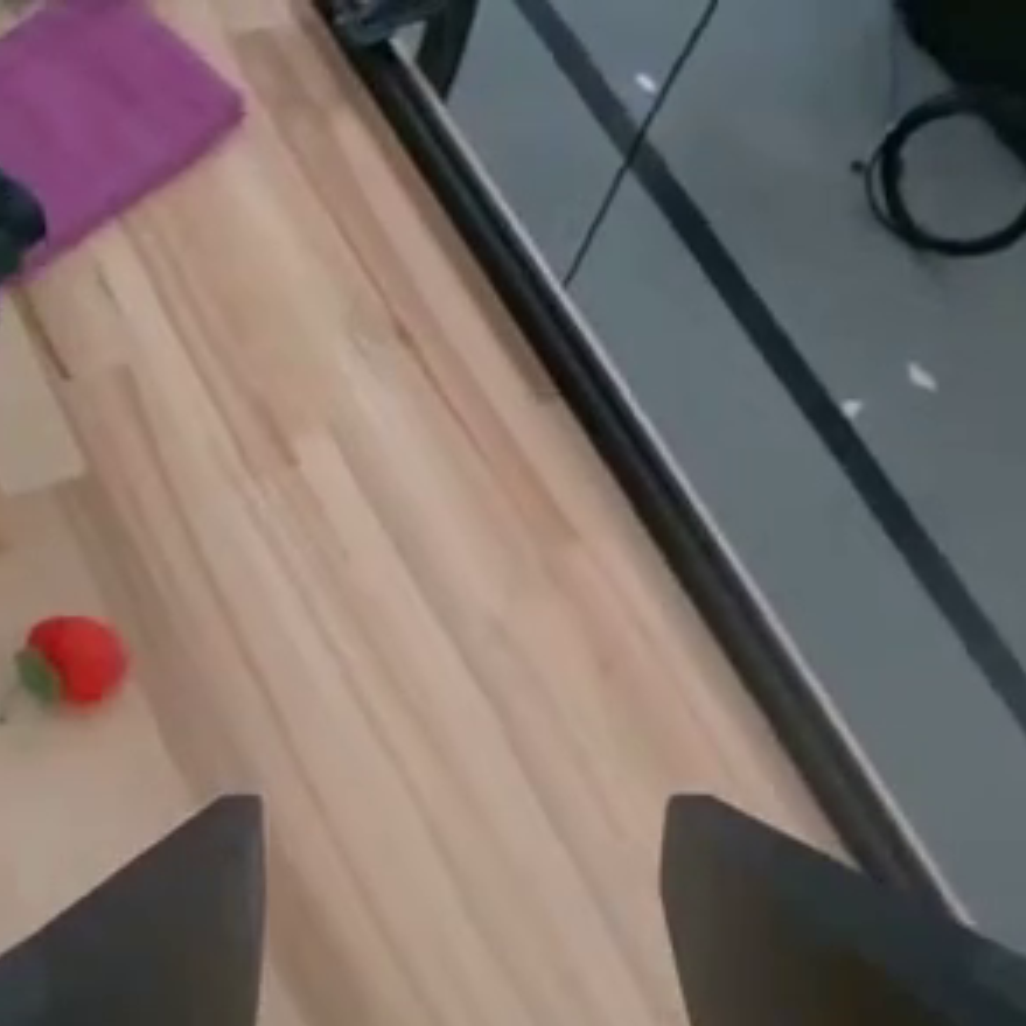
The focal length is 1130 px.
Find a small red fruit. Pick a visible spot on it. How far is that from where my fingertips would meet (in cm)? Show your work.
Where the fingertips would meet: at (481, 828), depth ≈ 10.9 cm
Small red fruit: at (75, 660), depth ≈ 47.0 cm
Ahead = object depth − fingertip depth = 47.0 − 10.9 = 36.1 cm
Right of the fingertips ≈ -13.4 cm
Down from the fingertips ≈ -0.9 cm
Total distance = √(ahead² + right² + down²) = √(36.1² + (-13.4)² + (-0.9)²) = 38.5 cm
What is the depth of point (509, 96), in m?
1.931
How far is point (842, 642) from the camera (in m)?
1.666
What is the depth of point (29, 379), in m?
0.547
